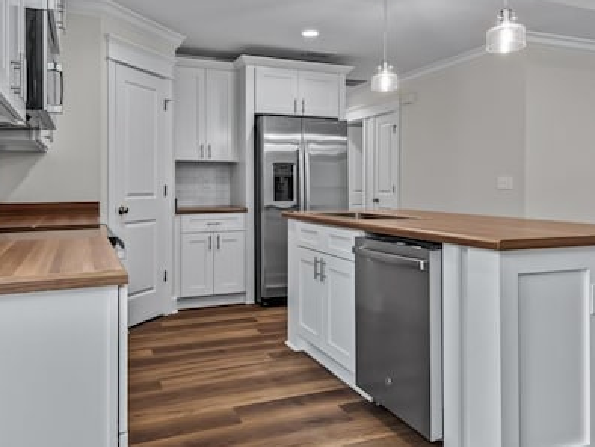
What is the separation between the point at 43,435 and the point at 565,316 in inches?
66.3

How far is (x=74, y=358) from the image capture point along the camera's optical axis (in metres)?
1.02

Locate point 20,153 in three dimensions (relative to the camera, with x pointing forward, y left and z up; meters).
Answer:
(2.96, 1.91, 0.48)

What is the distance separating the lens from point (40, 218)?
113 inches

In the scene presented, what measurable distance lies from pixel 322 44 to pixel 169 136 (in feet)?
5.40

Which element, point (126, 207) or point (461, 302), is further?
point (126, 207)

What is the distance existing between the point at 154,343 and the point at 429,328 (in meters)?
1.99

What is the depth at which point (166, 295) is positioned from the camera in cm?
389

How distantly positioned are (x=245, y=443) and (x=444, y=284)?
1.03 meters

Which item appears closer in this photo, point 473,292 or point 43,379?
point 43,379

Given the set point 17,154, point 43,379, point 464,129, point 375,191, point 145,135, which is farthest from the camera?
point 375,191

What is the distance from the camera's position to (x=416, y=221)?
2525mm

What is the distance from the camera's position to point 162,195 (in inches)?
149

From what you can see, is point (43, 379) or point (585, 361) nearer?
point (43, 379)

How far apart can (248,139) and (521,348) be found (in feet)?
10.2

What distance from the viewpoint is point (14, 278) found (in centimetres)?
96

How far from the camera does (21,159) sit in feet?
9.75

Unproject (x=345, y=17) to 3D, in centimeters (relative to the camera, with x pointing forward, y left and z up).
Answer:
(361, -35, 159)

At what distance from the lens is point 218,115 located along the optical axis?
14.5ft

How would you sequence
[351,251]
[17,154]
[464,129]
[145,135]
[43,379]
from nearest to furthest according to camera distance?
[43,379], [351,251], [17,154], [145,135], [464,129]

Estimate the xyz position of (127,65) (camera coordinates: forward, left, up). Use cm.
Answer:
(333, 128, 119)

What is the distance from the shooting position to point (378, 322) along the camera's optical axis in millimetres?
2228

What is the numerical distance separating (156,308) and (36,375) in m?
2.85
